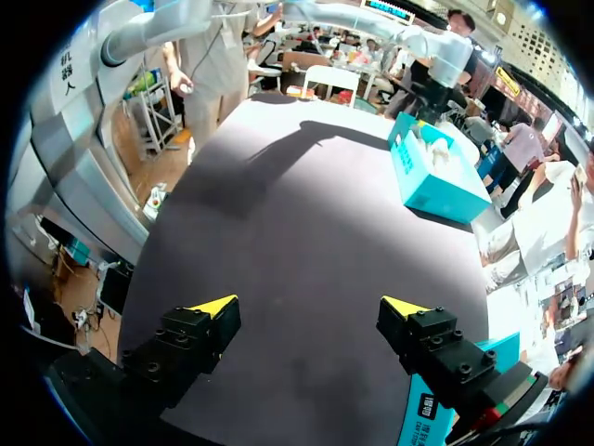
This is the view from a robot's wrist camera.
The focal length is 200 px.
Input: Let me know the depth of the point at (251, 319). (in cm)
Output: about 31.7 cm
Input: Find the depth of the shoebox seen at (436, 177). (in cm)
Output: about 40.6 cm
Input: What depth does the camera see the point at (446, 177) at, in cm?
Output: about 53.6 cm
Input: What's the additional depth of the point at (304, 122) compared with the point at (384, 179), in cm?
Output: about 10.6 cm
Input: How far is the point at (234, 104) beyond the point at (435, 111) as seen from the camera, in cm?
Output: about 47.5 cm
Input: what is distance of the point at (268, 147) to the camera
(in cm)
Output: about 56.0 cm
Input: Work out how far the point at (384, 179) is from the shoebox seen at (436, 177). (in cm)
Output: about 18.3 cm
